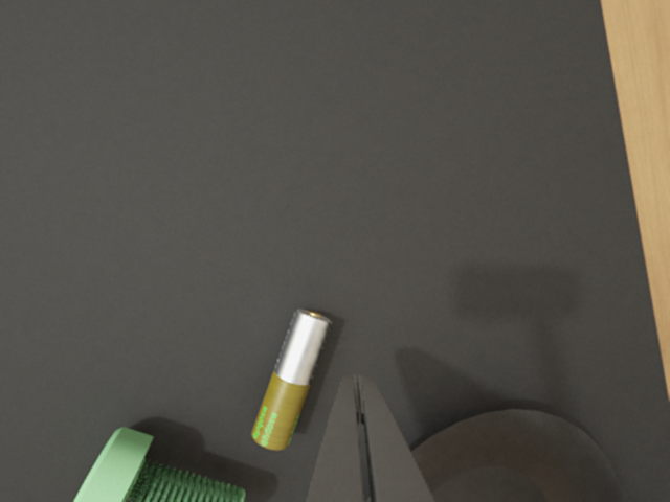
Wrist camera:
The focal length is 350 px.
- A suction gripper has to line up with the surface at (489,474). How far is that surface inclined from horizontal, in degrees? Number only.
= 0
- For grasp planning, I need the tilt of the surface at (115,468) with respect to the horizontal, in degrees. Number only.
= 44
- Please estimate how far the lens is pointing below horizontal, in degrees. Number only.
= 76
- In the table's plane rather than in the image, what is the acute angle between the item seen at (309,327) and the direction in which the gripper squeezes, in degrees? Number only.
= 70
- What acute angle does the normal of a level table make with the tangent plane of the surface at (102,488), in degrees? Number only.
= 70
